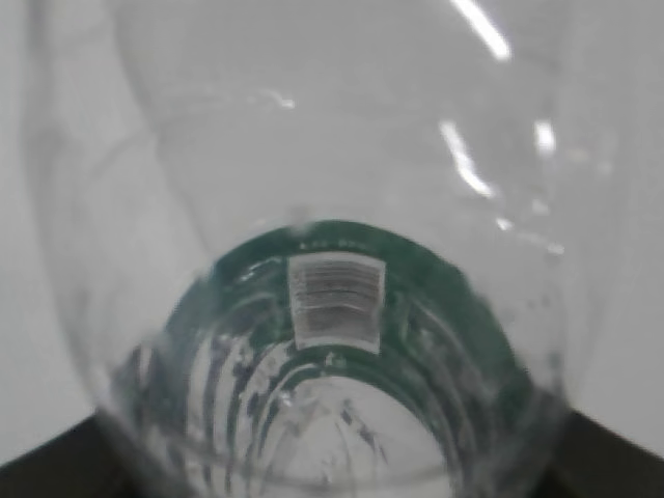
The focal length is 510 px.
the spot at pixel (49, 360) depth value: 267 mm
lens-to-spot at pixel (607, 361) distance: 256 mm
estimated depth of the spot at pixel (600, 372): 256 mm
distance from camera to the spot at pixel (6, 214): 271 mm
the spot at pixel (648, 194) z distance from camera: 254 mm
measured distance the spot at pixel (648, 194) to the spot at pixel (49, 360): 316 mm
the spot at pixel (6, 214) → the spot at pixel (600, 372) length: 316 mm
